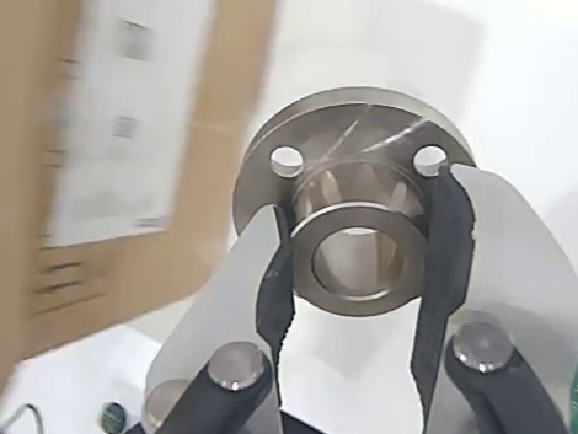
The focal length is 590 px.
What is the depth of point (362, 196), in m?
0.121
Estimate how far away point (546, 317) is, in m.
0.091
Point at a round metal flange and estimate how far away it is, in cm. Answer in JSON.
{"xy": [352, 162], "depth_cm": 12.6}
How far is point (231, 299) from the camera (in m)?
0.101
